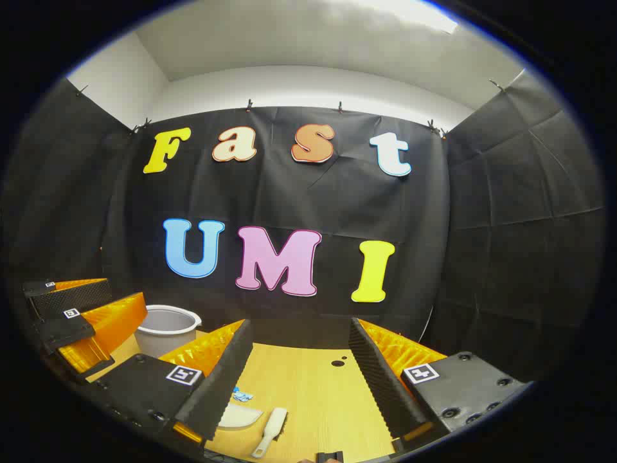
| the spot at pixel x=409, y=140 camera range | 830 millimeters |
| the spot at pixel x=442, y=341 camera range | 627 millimeters |
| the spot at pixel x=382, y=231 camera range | 812 millimeters |
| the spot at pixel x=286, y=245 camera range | 794 millimeters |
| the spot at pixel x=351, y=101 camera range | 869 millimeters |
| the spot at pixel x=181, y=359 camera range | 71 millimeters |
